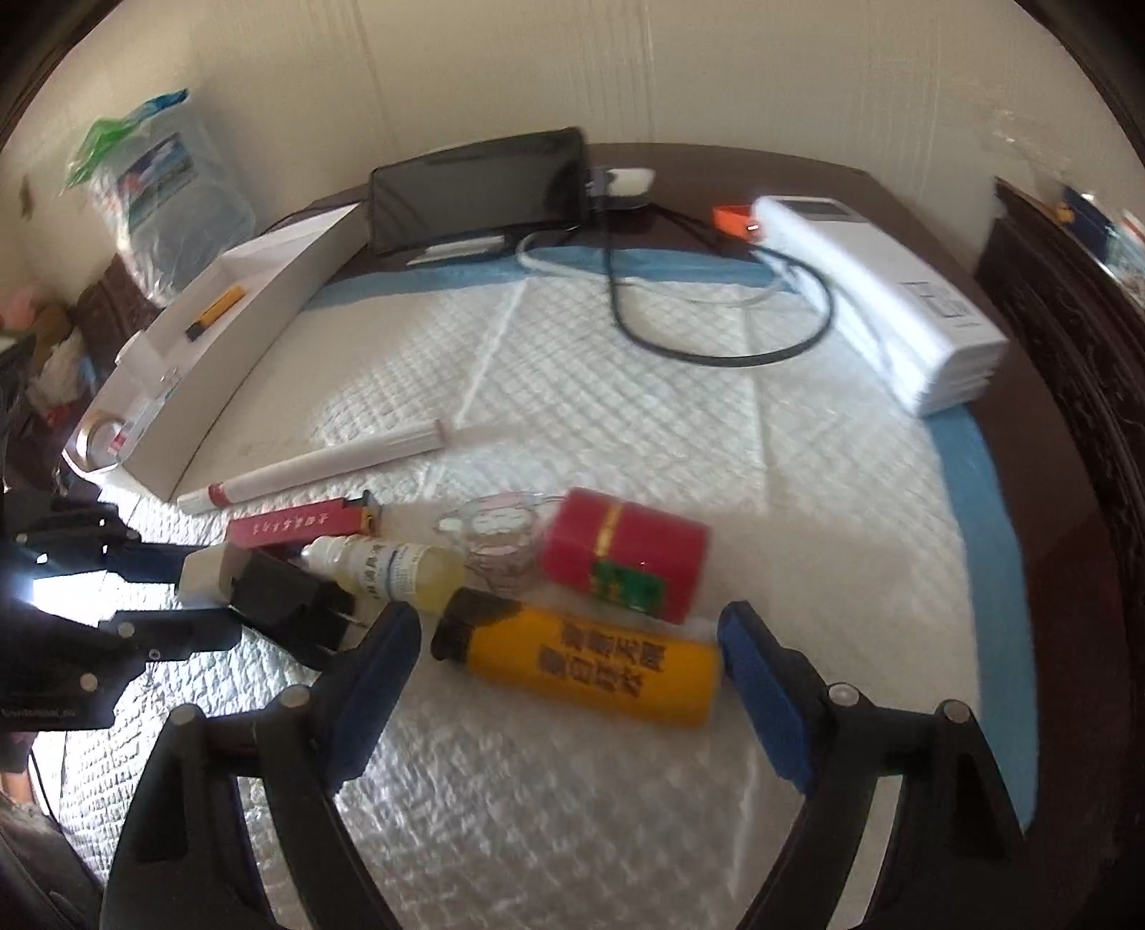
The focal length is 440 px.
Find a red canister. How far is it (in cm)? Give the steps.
Pixel: (637, 556)
Endpoints: (550, 527), (699, 577)
Span in the image = √((699 - 550)² + (577 - 527)²) = 157 px
Physical span ≈ 3.9 cm
Distance from the camera = focal length · physical span / span in the image = 440 · 3.9 / 157 = 10.9 cm
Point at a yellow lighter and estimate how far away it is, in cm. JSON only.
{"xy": [602, 667], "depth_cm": 10.3}
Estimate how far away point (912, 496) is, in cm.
12.7
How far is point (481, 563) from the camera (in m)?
0.125
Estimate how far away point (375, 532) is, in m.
0.147
